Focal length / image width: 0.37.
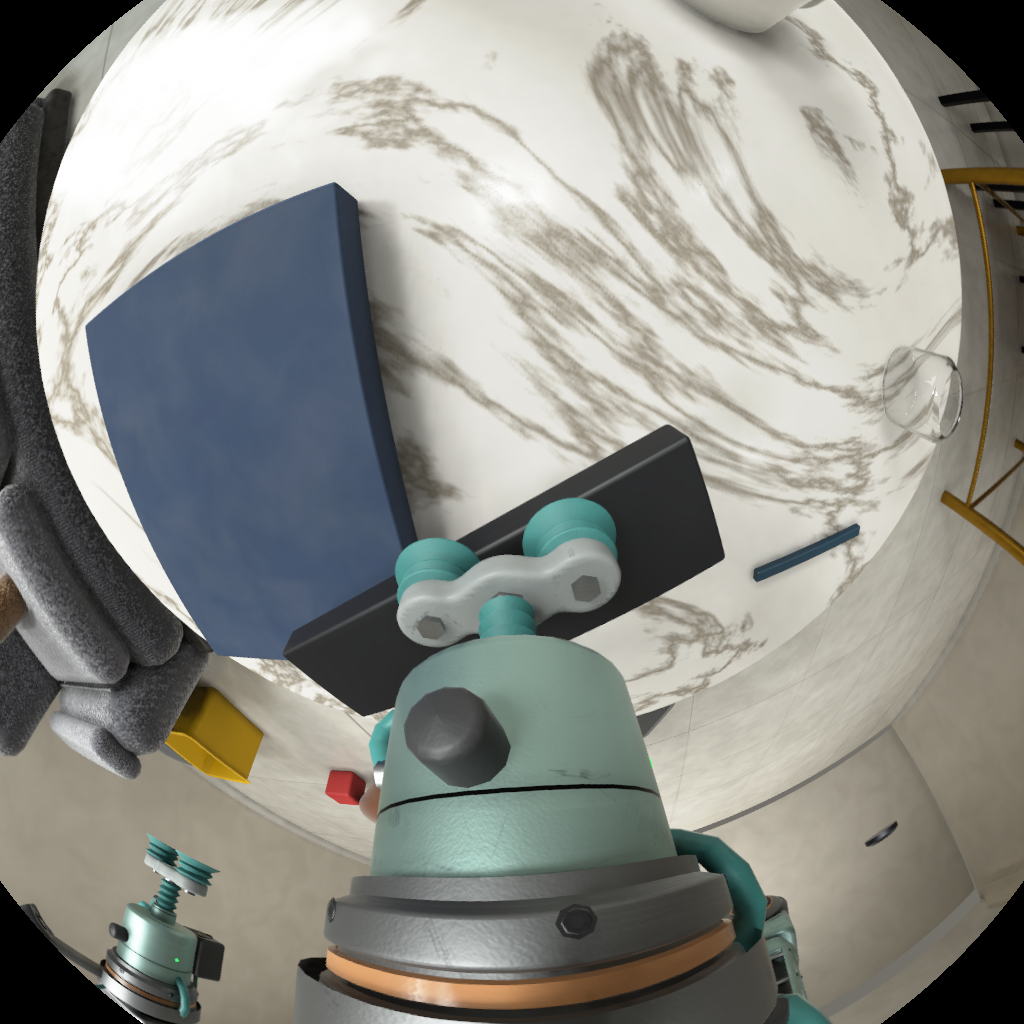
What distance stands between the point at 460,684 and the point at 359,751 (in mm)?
1661

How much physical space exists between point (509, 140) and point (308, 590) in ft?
0.986

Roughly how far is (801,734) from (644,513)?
275.6 cm

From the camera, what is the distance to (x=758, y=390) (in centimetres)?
21.1

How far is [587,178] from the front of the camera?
0.150 meters

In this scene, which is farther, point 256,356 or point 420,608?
point 256,356

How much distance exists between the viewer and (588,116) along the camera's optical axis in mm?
129

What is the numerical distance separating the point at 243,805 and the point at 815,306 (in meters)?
3.539

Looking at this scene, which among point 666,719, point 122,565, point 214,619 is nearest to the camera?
point 214,619

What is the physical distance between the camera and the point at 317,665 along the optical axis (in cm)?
15.6

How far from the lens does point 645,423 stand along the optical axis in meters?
0.220

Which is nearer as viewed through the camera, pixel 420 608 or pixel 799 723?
pixel 420 608

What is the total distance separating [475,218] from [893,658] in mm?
2976

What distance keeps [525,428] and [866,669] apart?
254.6 centimetres

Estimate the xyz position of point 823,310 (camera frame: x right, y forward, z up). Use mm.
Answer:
(224, 181, 145)

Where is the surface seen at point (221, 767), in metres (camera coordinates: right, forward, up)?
(-1.298, 1.070, -1.142)

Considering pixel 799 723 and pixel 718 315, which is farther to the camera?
pixel 799 723

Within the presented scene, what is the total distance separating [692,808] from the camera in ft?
6.719

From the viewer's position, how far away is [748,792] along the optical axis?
83.67 inches

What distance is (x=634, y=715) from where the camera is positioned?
0.062 meters

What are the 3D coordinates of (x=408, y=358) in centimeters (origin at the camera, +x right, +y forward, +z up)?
(-5.8, 19.6, 8.6)

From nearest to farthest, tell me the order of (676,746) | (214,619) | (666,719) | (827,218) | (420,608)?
(420,608) < (827,218) < (214,619) < (666,719) < (676,746)

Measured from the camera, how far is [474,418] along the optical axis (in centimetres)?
21.4
